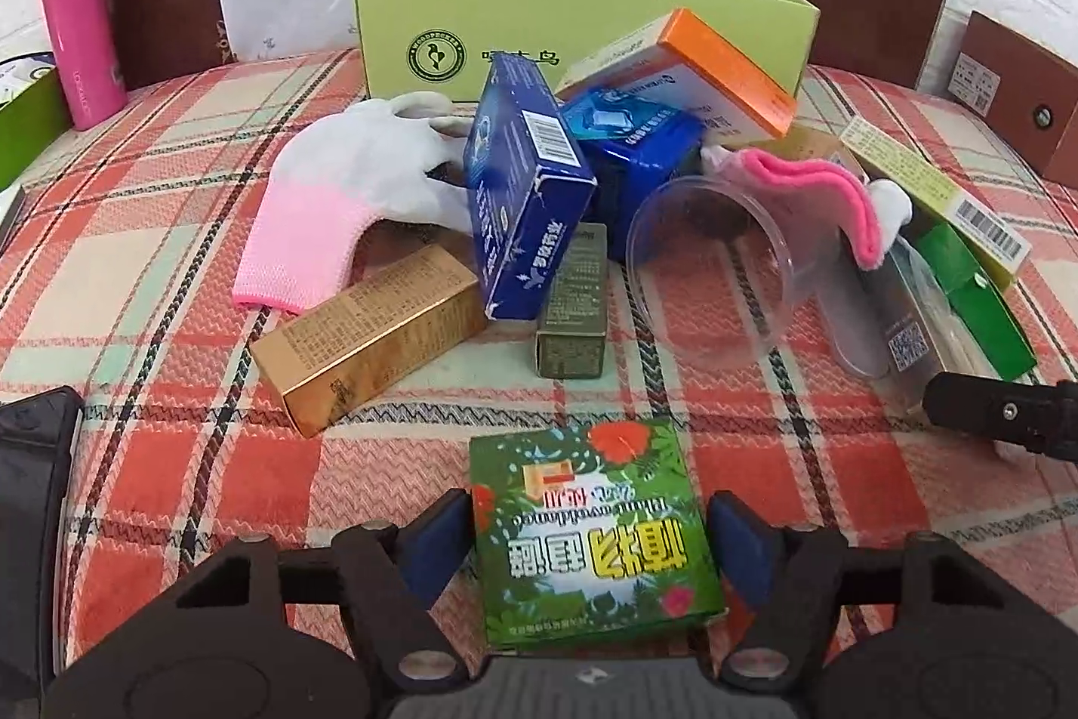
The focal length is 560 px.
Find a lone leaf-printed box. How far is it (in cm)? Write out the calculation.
Location: (591, 533)
Opposite edges: (476, 546), (703, 518)
Apparent span = sqrt((703 - 476)^2 + (546 - 518)^2) = 229 px
Actual span: about 5.6 cm
Distance from the camera = focal length * actual span / apparent span = 560 * 5.6 / 229 = 13.7 cm
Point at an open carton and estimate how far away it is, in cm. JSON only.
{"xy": [585, 16], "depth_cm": 27.9}
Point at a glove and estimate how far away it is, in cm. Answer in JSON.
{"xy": [349, 193], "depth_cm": 20.2}
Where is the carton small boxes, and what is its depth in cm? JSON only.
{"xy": [523, 186], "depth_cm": 15.3}
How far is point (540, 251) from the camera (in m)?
0.164
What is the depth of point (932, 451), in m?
0.188
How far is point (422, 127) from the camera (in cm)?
22.5
